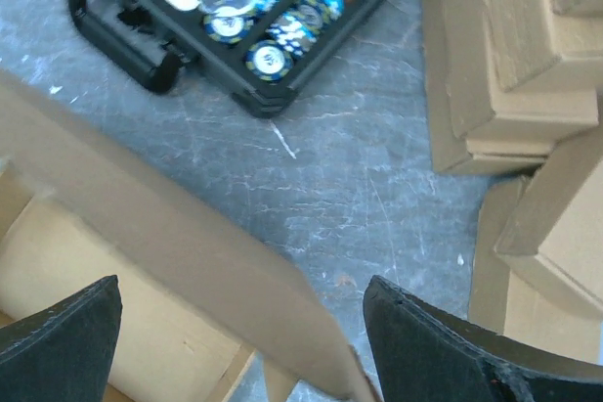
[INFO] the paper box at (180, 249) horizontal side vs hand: Left
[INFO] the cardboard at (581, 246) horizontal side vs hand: Right
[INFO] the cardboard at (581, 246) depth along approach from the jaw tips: 5 inches
